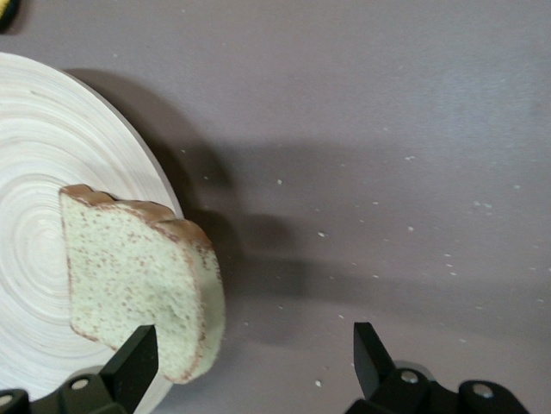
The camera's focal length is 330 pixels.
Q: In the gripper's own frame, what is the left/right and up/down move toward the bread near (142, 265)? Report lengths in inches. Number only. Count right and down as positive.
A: [-2.6, -0.9]
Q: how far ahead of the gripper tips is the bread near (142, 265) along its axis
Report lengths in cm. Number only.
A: 3.1
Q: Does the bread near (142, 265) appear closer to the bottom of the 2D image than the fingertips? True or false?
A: false
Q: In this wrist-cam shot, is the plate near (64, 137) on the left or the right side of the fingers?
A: left
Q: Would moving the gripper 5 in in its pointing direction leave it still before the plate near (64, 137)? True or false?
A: false
